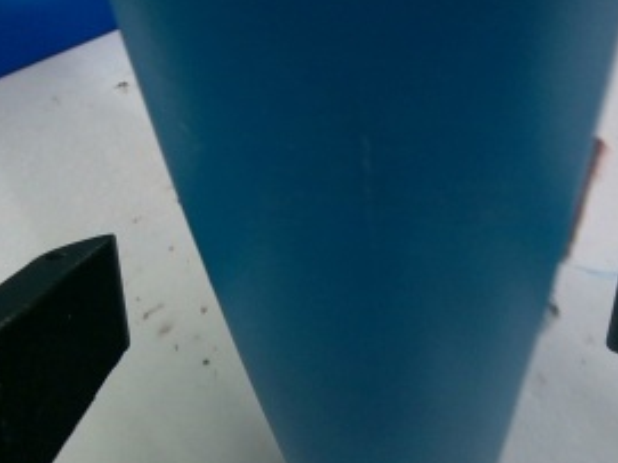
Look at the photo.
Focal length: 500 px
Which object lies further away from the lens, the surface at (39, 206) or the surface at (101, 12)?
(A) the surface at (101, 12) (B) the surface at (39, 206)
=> A
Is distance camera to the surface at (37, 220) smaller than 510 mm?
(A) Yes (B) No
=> A
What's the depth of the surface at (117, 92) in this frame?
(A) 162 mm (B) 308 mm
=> B
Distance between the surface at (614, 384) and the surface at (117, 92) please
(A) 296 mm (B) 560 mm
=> A
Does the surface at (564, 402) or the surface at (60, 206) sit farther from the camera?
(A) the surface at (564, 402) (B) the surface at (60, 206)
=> B
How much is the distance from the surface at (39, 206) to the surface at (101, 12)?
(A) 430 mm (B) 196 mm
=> B
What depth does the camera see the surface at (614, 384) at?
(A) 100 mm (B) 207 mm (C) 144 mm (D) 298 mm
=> C
